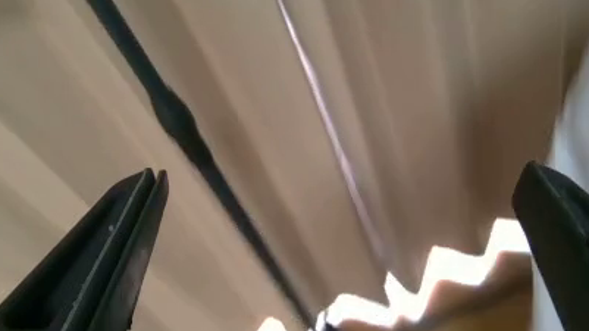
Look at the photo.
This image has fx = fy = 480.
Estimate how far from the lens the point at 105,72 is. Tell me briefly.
Depth: 59.9 centimeters.

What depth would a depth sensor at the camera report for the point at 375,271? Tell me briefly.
Looks like 101.5 centimeters.

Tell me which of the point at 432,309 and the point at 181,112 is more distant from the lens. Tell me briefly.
The point at 432,309 is further away.

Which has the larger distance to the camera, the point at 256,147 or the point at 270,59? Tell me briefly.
Farther: the point at 256,147

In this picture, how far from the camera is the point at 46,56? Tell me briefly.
60.6 centimeters, roughly.

